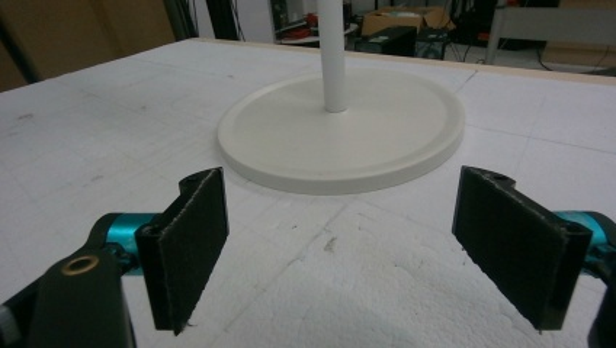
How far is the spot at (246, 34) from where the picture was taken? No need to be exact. 178 cm
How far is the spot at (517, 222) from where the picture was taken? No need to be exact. 8 cm
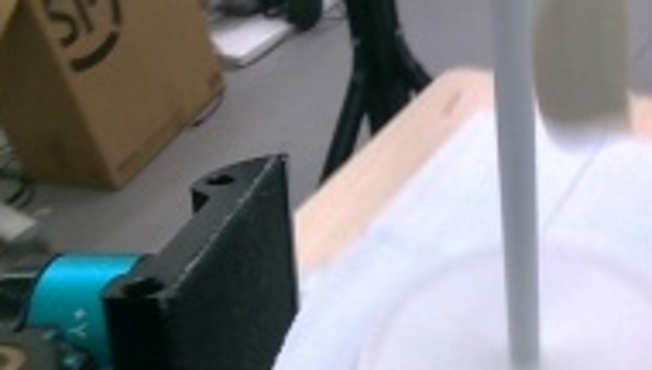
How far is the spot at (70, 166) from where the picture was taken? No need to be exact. 196 cm
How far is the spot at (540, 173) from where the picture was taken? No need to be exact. 60 cm
